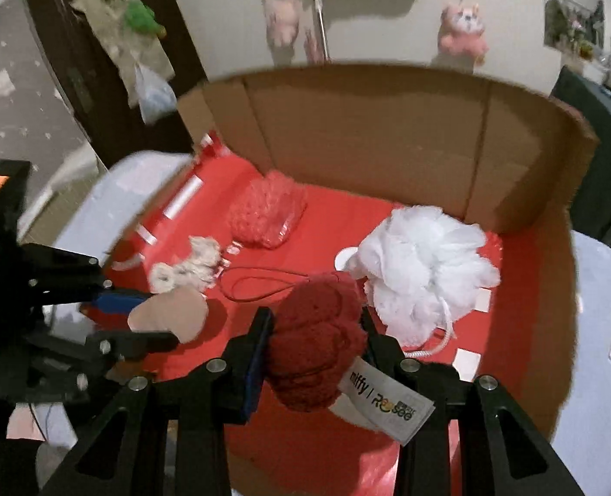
What depth does the camera see the dark red plush toy located at 315,343 at? Answer in millimeters. 90 mm.
Need depth of the spot at 358,304 from the camera. Answer in millimeters. 105 mm.
Which one is closer up, the box located at 356,135 or the white label located at 389,410? The white label.
is the spot at 163,130 closer than 2000 mm to the camera Yes.
